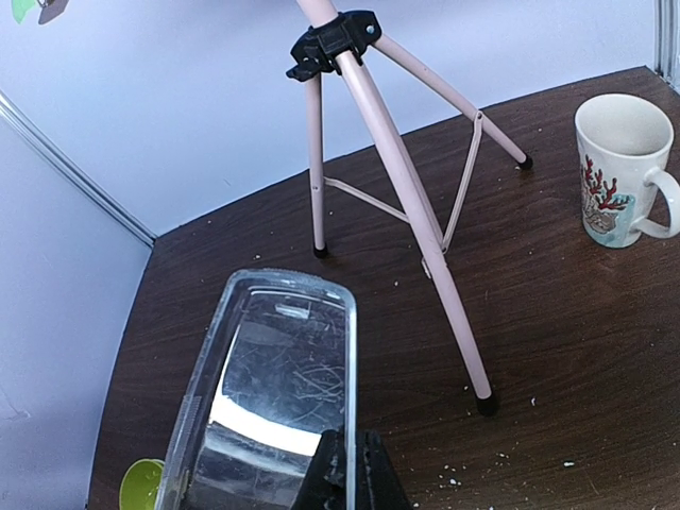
Pixel (299, 378) appears at a camera distance of 4.0 inches.
Pixel (210, 100) appears at a camera distance of 21.8 inches.
Pixel (522, 493) appears at a camera distance of 9.2 inches.
Pixel (198, 242) appears at a camera distance of 27.3 inches.
Pixel (594, 370) appears at a camera distance of 10.3 inches.
Pixel (498, 437) appears at a camera distance of 10.8 inches.
The camera sees pixel (131, 369) at a depth of 22.3 inches.
